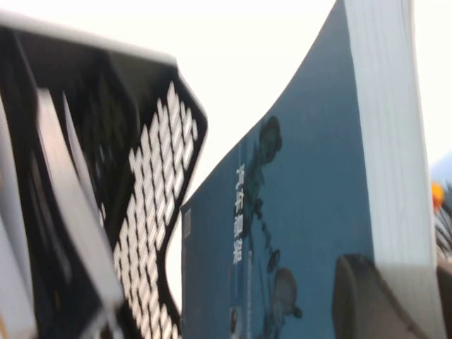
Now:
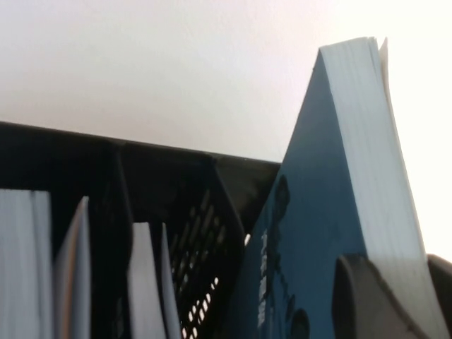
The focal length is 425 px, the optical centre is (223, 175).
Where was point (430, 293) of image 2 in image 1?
on the gripper
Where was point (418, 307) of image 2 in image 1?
on the gripper
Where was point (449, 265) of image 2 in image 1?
on the gripper
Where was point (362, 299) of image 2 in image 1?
on the gripper
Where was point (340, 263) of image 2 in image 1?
on the gripper
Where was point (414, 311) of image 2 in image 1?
on the gripper
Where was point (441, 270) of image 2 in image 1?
on the gripper
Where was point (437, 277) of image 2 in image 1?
on the gripper
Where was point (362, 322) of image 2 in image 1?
on the gripper
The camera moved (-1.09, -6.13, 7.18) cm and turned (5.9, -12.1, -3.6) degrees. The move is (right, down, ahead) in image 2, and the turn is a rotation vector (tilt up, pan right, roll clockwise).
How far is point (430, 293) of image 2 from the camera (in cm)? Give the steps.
Same point in image 1: it moves with the camera, so can't triangulate
Depth by eye: about 10.3 cm
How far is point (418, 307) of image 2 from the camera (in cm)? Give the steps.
Same point in image 1: it moves with the camera, so can't triangulate
Depth by eye: about 10.0 cm
